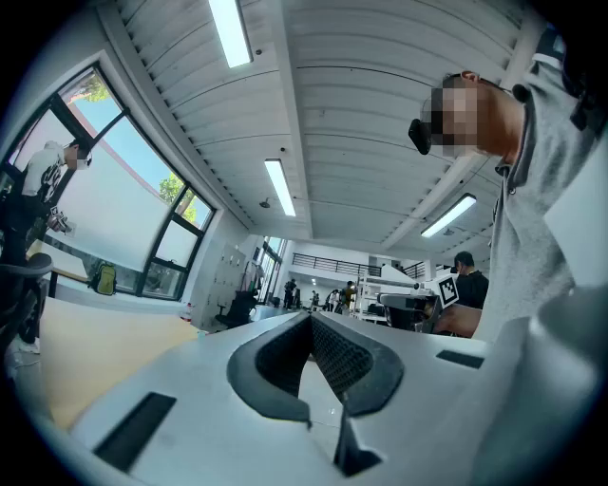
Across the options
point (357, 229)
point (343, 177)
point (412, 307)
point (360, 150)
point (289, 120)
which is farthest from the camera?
point (357, 229)

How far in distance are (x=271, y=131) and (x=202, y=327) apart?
11.690 feet

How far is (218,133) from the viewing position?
1582 millimetres

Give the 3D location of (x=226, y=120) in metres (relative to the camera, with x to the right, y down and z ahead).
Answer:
(-1.071, -1.637, 1.388)

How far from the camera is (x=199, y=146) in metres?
1.810

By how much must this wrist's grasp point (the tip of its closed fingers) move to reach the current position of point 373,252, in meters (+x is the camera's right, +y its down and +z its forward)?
(1.781, 0.166, 3.591)

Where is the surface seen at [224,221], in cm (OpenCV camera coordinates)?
(-205.4, -55.3, 323.4)

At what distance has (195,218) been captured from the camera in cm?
270.3

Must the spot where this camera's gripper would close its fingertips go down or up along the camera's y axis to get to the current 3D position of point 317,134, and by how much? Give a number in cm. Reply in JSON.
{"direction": "up", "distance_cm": 138.4}

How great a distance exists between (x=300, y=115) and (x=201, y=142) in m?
1.763

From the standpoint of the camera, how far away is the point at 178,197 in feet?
6.924

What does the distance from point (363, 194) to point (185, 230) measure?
352.1 centimetres

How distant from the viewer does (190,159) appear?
6.068 ft

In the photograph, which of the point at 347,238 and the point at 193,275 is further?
the point at 347,238

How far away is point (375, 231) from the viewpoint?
10.592 feet

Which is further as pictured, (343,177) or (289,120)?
(343,177)

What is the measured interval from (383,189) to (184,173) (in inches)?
137.76

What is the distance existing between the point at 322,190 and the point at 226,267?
2.555m

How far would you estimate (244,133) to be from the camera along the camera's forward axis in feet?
5.177

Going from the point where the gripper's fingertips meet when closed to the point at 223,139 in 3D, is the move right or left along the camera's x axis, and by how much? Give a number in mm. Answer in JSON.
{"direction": "left", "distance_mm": 1264}

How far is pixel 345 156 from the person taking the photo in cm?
169.8

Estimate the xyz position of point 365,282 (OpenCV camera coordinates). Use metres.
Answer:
(1.257, 0.847, 2.977)

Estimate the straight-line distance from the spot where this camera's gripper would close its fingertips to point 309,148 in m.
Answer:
2.074

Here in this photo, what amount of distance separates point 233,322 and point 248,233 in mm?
2830

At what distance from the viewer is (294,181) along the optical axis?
2.343 meters

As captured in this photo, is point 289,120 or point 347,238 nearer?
point 289,120

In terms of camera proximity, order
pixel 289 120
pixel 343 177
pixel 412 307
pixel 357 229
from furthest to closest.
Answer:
1. pixel 357 229
2. pixel 343 177
3. pixel 289 120
4. pixel 412 307
